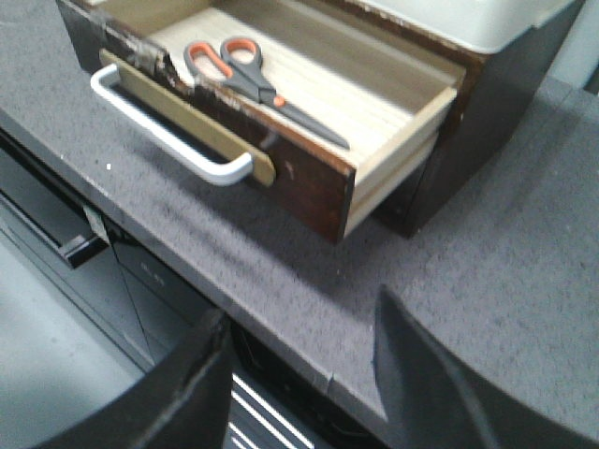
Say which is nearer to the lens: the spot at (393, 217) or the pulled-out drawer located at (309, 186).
the pulled-out drawer located at (309, 186)
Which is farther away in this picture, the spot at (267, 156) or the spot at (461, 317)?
the spot at (461, 317)
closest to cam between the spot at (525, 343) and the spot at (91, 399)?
the spot at (525, 343)
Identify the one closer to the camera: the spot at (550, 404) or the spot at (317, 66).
the spot at (550, 404)
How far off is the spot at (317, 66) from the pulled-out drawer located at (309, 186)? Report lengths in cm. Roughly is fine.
approx. 19cm
